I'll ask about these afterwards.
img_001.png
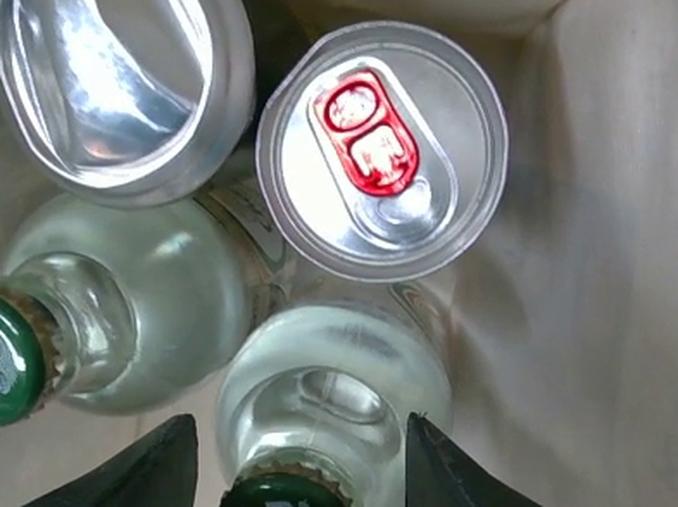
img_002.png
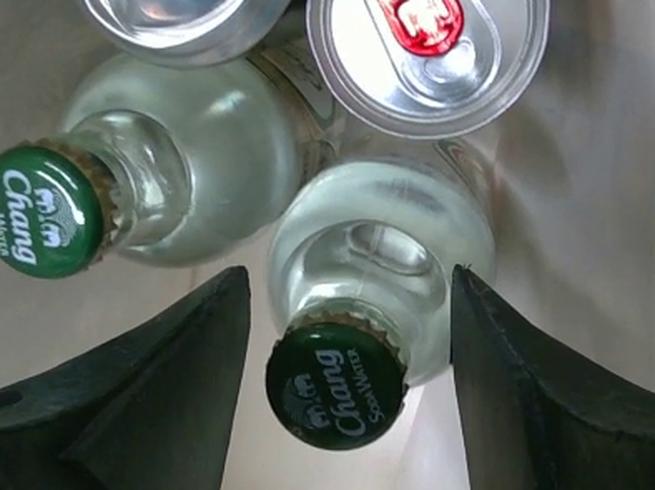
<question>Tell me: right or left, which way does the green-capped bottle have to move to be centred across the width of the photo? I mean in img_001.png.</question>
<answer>right</answer>
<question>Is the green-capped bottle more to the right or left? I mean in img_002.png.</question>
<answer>left</answer>
